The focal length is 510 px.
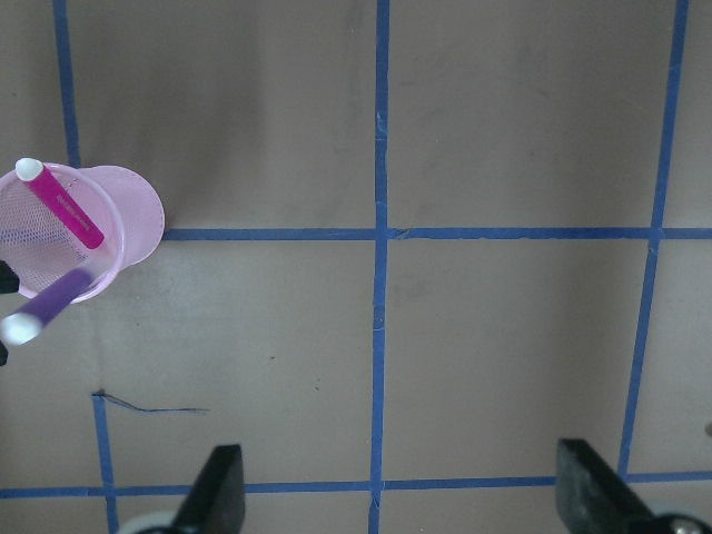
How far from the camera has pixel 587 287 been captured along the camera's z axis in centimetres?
45.3

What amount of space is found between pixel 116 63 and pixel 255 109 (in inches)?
4.33

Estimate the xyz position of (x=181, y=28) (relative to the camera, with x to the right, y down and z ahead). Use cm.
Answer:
(-13.8, -17.9, 39.1)

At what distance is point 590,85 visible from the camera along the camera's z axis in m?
0.41

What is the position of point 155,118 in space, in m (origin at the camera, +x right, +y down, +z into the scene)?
(-0.163, -0.114, 0.404)

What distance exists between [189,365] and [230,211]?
14.1cm

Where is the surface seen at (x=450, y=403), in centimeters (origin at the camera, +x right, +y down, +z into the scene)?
(8.0, 12.8, 47.0)

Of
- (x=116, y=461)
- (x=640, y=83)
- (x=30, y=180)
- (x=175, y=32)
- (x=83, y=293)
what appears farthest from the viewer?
(x=116, y=461)

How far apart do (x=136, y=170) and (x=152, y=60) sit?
86mm

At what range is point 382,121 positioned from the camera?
1.357 feet

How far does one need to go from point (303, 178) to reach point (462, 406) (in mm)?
250

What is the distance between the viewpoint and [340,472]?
0.48 m

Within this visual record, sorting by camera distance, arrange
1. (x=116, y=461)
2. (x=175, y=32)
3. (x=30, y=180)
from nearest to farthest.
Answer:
(x=30, y=180)
(x=175, y=32)
(x=116, y=461)

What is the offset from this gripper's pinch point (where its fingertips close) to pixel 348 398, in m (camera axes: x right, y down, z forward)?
(-0.023, 0.062, 0.304)

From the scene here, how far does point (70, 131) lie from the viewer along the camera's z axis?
403 mm

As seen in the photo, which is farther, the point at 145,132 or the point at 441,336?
the point at 441,336

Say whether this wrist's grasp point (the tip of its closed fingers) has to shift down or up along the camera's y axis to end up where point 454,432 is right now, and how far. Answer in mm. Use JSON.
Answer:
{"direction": "down", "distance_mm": 96}

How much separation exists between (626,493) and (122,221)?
0.31 m

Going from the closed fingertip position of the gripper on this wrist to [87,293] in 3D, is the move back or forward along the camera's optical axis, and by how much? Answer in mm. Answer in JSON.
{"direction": "forward", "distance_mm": 174}

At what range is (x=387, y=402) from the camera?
1.530 ft

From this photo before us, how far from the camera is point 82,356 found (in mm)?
442

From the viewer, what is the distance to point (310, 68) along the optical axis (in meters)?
0.40

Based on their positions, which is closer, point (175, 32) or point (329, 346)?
point (175, 32)

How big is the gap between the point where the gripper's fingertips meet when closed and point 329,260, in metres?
0.28

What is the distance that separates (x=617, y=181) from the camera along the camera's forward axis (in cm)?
43.4

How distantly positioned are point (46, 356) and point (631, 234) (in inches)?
20.29

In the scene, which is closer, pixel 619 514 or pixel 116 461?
pixel 619 514
